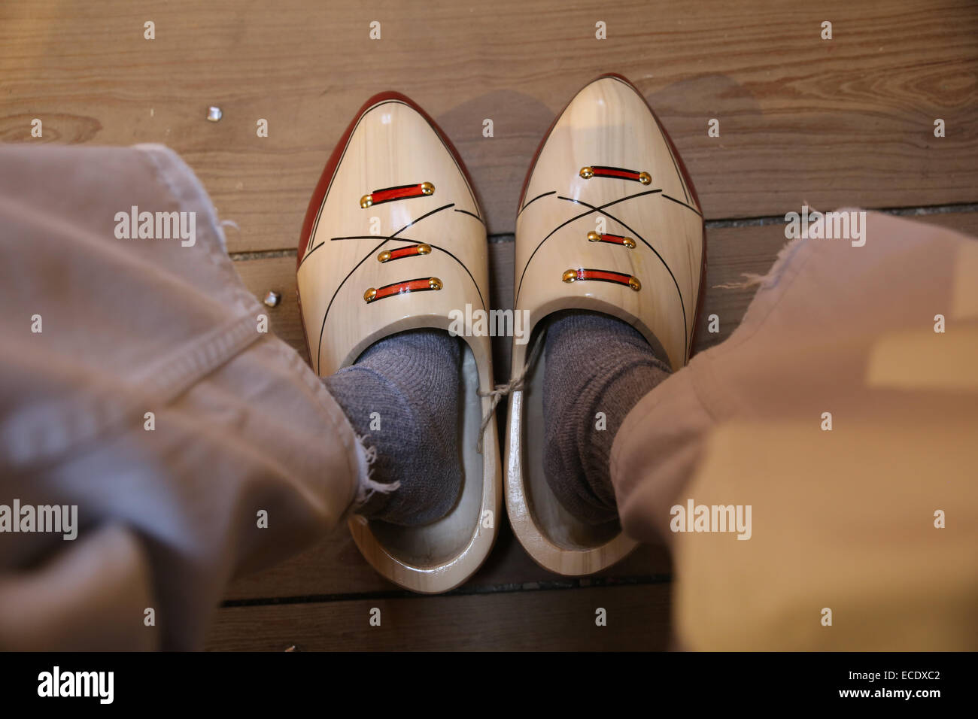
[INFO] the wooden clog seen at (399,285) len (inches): 11.8
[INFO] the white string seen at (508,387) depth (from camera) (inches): 16.5
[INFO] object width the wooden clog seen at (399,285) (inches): 4.3
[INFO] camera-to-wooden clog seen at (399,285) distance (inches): 16.9
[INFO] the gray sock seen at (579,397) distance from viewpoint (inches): 14.7
